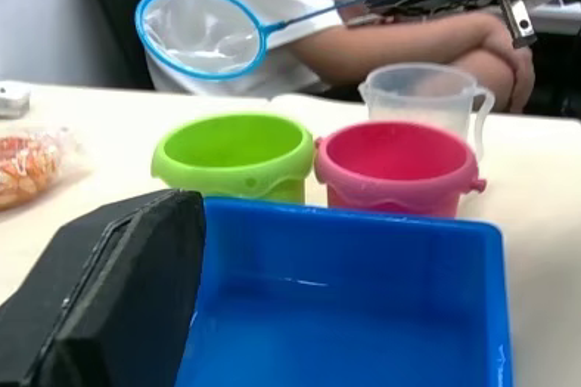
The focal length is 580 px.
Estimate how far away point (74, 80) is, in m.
0.876
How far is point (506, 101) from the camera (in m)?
0.947
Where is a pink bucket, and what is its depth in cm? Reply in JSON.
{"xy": [387, 167], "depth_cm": 44.9}
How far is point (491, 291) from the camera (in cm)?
29.3
